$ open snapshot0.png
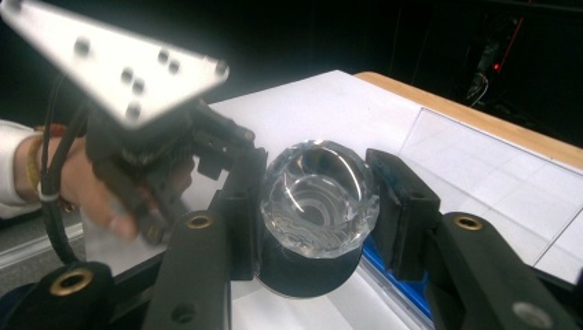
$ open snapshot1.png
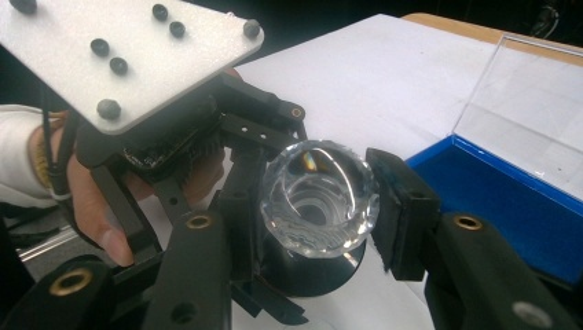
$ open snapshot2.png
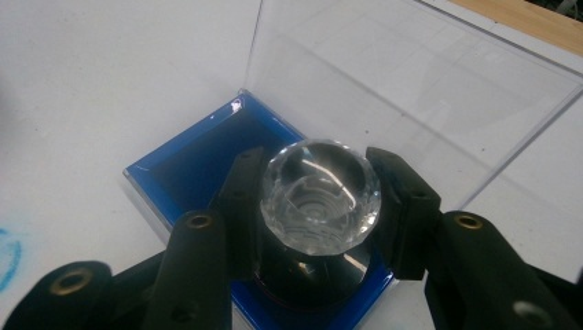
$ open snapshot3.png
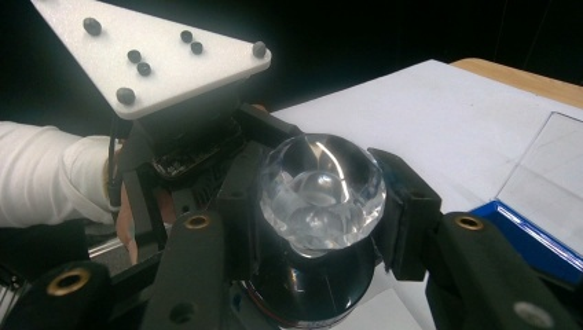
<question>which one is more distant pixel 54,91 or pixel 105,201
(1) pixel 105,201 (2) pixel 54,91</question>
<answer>(2) pixel 54,91</answer>
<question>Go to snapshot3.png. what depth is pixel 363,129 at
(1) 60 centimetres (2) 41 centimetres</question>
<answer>(2) 41 centimetres</answer>
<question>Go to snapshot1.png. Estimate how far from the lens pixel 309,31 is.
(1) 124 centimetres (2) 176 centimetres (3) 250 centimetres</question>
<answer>(1) 124 centimetres</answer>
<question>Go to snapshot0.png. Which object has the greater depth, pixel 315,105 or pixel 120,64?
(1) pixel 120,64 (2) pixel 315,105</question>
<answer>(2) pixel 315,105</answer>
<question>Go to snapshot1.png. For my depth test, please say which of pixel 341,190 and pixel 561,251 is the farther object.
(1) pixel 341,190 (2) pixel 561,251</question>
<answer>(2) pixel 561,251</answer>
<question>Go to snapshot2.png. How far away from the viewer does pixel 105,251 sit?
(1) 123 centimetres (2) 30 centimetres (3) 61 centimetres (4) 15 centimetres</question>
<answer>(4) 15 centimetres</answer>
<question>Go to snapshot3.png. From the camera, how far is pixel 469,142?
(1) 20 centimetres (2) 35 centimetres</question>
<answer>(2) 35 centimetres</answer>
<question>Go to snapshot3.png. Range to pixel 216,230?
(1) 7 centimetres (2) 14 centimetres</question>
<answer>(1) 7 centimetres</answer>
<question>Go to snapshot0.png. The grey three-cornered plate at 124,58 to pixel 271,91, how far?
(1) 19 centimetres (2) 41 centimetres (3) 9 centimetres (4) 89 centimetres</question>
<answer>(2) 41 centimetres</answer>
